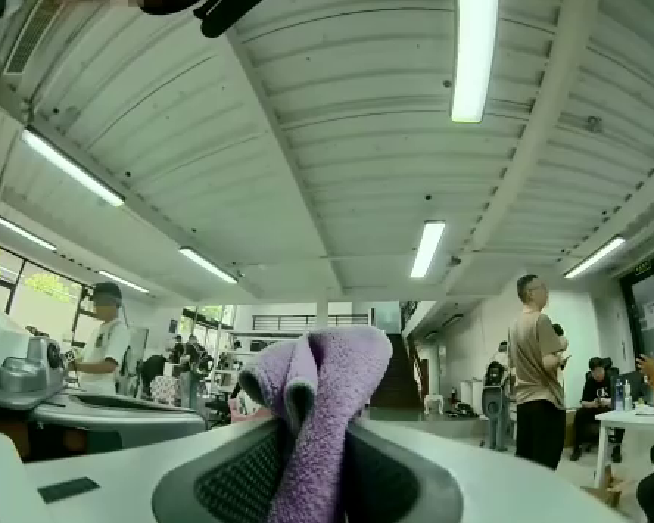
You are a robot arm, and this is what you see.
**Question:** In this picture, how far from the camera is the surface at (x=360, y=298)? A rough figure will do.
**Answer:** 16 ft

**Question:** In this picture, how far from the camera is the surface at (x=414, y=252)? A rough figure will do.
**Answer:** 12 ft

**Question:** In this picture, how far from the camera is the surface at (x=153, y=324)? A rough figure will do.
**Answer:** 15 ft

**Question:** In this picture, how far from the camera is the surface at (x=231, y=181)? A rough figure will do.
**Answer:** 8 ft

**Question:** In this picture, how far from the camera is the surface at (x=419, y=156)? A rough figure will do.
**Answer:** 7 ft

**Question:** Any idea how far the surface at (x=317, y=395) is from the surface at (x=231, y=181)? A rough figure will do.
**Answer:** 9 ft

